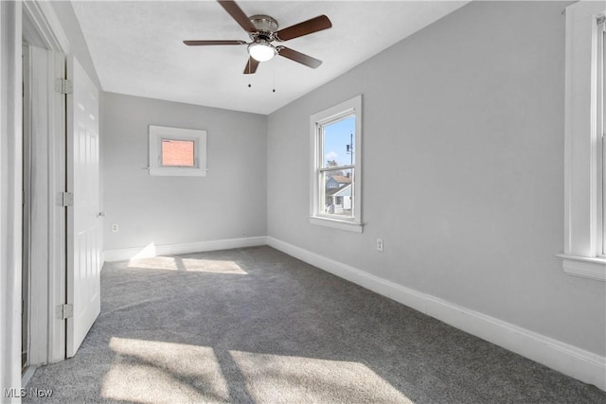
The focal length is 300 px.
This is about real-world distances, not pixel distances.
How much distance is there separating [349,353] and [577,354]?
1312 mm

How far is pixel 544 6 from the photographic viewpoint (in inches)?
73.0

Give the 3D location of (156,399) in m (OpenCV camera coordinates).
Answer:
(-0.75, 1.02, 1.52)

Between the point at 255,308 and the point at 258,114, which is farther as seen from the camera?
the point at 258,114

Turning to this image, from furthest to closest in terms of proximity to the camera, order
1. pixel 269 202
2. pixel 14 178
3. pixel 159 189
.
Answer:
pixel 269 202 > pixel 159 189 > pixel 14 178

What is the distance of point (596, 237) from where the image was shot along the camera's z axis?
65.9 inches

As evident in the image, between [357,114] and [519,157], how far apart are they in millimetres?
1759

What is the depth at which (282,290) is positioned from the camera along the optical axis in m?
3.18

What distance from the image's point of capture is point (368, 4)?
7.45ft

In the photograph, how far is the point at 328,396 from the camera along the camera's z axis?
1558 millimetres

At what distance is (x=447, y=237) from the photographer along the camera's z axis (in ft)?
8.06

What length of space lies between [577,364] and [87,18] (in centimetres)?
426

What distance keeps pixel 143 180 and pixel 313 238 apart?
9.21 feet

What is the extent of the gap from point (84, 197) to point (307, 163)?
2.84m

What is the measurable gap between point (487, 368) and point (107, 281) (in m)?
3.79

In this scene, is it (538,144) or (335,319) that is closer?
(538,144)

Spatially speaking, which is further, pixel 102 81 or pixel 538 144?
pixel 102 81

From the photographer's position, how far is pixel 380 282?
3.09 meters

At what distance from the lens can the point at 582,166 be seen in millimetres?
1685

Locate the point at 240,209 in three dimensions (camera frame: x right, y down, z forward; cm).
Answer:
(-115, 14, 541)

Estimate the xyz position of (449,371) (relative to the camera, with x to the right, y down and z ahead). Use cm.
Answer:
(88, 102, 178)

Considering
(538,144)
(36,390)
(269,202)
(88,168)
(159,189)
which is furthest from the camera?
(269,202)

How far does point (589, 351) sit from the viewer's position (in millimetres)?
1679
